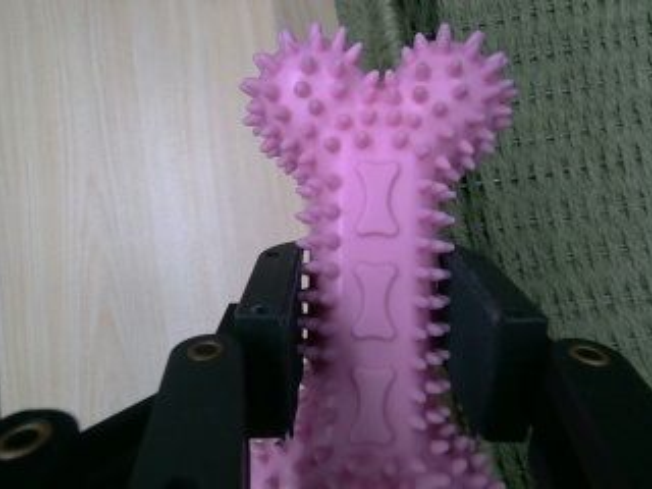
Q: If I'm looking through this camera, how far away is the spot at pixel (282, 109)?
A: Close to 0.080 m.
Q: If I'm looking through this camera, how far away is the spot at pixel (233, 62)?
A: Close to 0.285 m.
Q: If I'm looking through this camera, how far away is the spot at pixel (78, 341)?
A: Close to 0.264 m.
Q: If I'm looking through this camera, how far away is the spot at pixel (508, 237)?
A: Close to 0.254 m.
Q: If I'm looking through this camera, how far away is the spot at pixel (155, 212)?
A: Close to 0.273 m.
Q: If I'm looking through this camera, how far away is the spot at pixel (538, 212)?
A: Close to 0.255 m.
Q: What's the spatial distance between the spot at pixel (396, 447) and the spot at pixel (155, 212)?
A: approx 0.238 m
